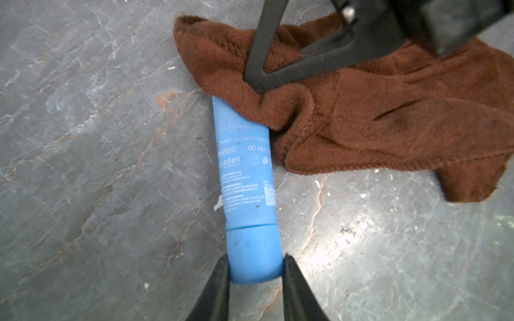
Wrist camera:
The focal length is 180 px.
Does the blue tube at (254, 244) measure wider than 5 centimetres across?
No.
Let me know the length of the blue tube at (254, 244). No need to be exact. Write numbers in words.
Eight centimetres.
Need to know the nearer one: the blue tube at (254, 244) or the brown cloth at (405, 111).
The blue tube.
